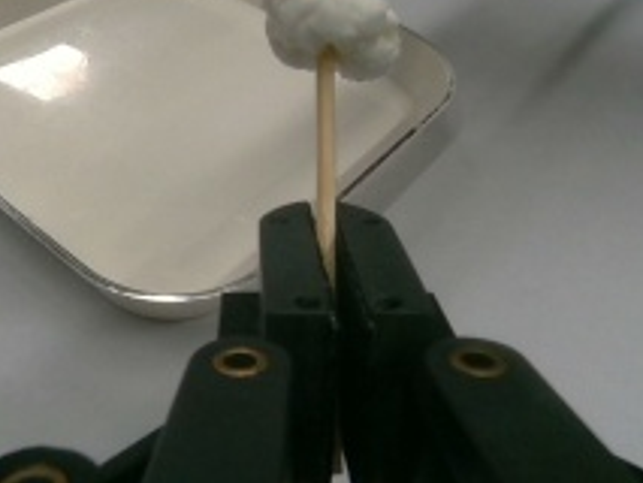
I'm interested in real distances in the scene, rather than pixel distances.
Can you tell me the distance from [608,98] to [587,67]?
0.068 ft

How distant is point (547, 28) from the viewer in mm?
296

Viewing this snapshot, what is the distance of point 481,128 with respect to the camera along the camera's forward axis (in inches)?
9.40

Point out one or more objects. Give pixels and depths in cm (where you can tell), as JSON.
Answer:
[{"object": "skewer", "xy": [324, 143]}, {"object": "white marshmallow", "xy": [330, 10], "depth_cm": 10.3}]

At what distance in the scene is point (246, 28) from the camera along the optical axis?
0.249 meters

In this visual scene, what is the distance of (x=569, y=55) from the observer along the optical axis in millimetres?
283

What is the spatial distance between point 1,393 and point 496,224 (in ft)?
0.482

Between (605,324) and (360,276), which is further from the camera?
(605,324)

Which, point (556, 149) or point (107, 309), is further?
point (556, 149)

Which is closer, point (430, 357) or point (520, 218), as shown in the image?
point (430, 357)

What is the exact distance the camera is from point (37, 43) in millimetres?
220

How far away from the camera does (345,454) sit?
0.086m

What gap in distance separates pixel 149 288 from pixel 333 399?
0.315 ft

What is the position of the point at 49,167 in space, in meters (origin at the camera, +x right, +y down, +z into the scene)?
(-0.080, -0.022, 0.185)

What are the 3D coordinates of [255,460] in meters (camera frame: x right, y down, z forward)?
(-0.006, 0.019, 0.056)

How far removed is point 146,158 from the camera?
0.195 m

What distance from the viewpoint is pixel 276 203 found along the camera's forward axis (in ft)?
0.632

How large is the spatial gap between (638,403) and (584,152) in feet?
0.321
